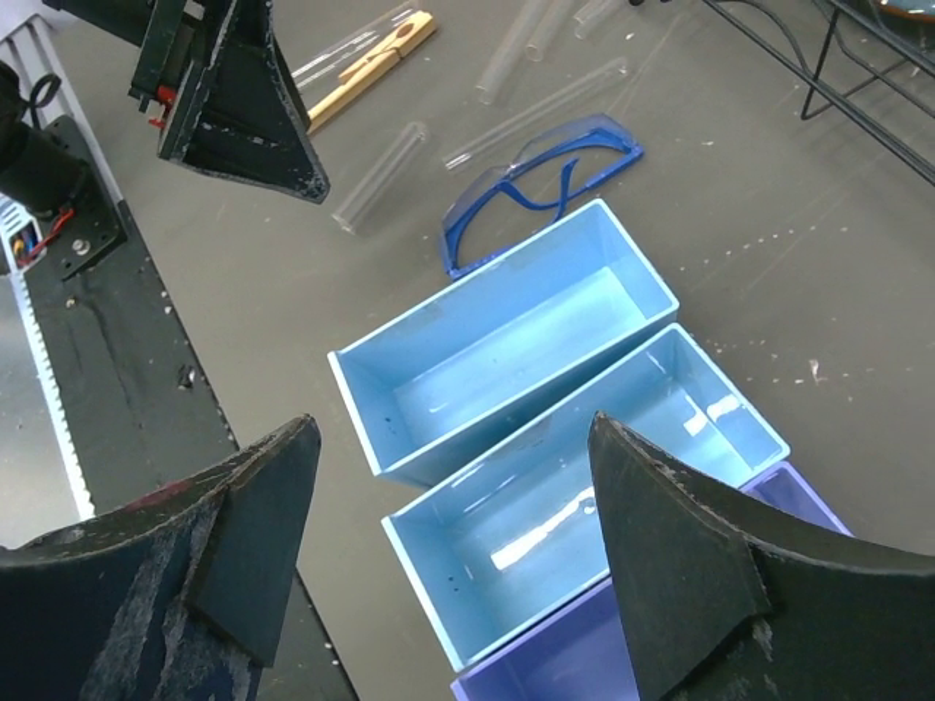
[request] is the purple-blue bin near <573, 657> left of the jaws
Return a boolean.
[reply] false
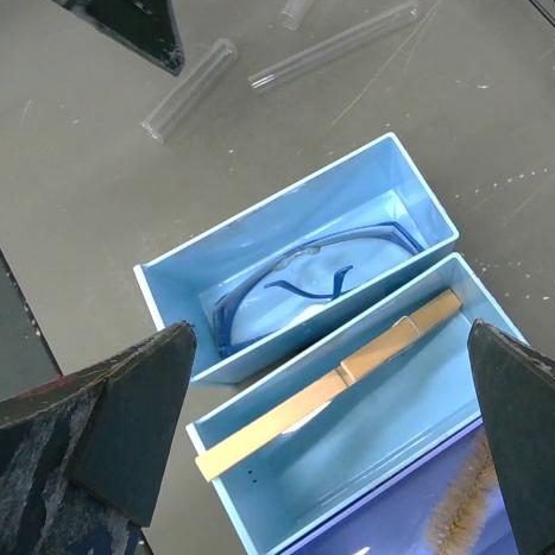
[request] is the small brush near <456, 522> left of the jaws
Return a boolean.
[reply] false
